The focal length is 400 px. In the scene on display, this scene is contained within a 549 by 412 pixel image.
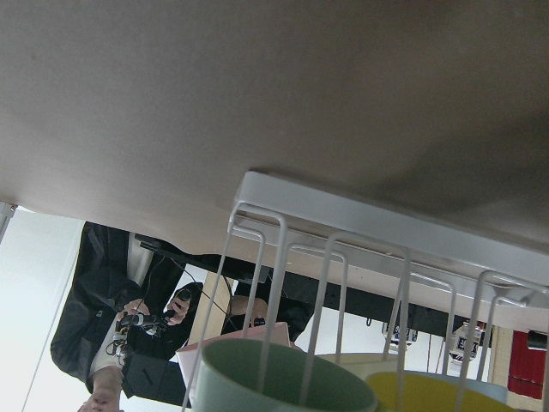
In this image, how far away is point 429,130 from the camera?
0.344 feet

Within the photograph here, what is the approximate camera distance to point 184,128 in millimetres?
147

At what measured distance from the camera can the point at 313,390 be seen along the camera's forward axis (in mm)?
191

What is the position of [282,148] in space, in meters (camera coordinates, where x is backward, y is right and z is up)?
(-0.142, 0.003, 0.022)

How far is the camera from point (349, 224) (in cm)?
17.6

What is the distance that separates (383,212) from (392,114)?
8.4cm

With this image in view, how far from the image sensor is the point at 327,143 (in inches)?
5.08

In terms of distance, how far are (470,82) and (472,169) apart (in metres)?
0.05

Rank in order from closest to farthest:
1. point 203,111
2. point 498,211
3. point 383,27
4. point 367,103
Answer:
1. point 383,27
2. point 367,103
3. point 203,111
4. point 498,211

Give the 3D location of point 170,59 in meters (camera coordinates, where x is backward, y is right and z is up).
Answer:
(-0.102, -0.027, 0.038)

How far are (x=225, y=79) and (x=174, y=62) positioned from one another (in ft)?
0.04

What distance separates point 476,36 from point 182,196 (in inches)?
9.13

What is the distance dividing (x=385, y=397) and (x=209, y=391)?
90mm

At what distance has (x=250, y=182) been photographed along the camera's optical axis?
0.571ft

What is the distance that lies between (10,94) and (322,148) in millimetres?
126

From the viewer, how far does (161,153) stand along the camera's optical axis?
18.6 cm

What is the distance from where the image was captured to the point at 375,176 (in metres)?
0.15

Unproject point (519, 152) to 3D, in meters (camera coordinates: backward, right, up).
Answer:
(-0.104, 0.064, 0.015)

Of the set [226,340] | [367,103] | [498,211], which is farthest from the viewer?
[226,340]

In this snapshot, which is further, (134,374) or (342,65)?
(134,374)

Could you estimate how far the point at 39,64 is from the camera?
124mm

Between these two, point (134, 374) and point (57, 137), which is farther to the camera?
point (134, 374)

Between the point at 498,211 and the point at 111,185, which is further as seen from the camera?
the point at 111,185
